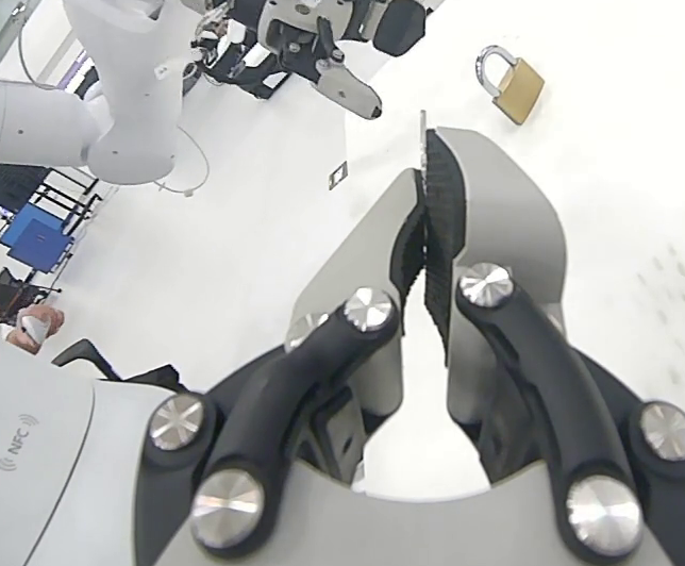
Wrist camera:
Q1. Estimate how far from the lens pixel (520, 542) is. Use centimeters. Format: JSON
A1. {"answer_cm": 6.1}

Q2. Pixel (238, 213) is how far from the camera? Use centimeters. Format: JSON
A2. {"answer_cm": 327.6}

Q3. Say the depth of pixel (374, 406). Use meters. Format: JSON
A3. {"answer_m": 0.096}

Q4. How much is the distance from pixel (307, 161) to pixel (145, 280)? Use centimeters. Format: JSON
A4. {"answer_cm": 178.7}

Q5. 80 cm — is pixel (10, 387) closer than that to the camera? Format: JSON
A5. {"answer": true}

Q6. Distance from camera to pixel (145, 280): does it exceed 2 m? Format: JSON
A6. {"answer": true}

